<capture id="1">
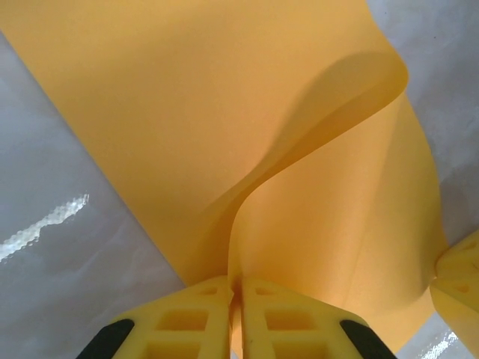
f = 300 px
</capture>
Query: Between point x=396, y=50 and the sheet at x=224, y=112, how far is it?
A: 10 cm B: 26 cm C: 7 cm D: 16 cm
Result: C
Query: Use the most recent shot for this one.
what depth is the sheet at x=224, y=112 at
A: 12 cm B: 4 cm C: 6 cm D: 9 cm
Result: D
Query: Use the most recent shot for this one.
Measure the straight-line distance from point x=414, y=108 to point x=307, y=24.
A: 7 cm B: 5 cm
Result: B
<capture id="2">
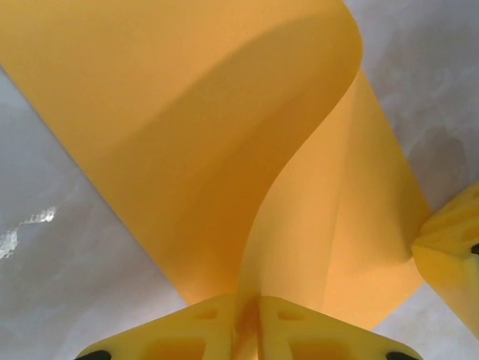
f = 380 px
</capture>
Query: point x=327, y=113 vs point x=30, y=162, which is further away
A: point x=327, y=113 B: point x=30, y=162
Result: A
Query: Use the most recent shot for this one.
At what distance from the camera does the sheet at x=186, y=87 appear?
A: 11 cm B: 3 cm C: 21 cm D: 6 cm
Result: A
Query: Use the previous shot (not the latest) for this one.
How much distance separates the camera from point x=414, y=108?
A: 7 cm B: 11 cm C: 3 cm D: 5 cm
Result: B
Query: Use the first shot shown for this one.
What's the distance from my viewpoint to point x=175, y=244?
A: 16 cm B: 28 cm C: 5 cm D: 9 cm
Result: D
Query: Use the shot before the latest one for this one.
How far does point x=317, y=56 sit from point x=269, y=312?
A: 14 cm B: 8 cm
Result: B
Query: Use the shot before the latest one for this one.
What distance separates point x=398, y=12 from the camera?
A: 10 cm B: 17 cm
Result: A
